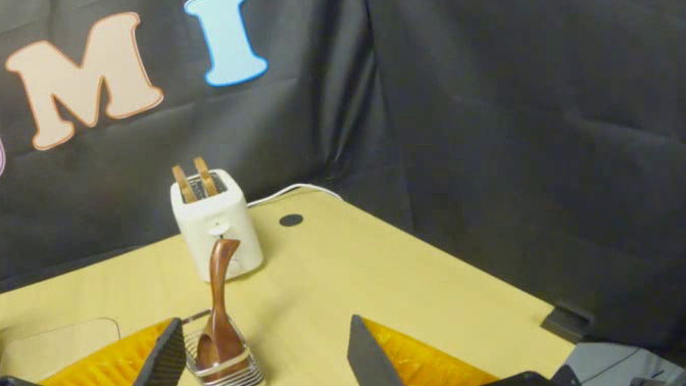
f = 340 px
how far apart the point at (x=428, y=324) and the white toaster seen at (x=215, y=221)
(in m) About 0.373m
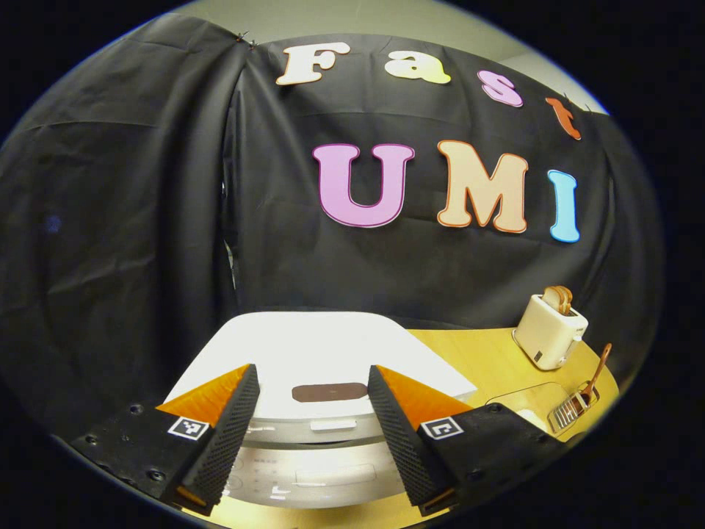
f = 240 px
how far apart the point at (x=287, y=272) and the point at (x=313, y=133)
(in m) About 0.520m
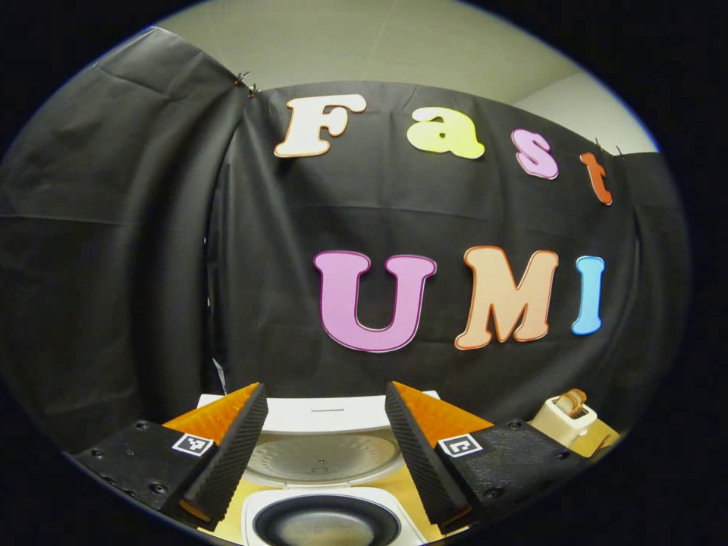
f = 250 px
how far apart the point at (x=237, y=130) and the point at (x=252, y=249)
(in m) About 0.499m
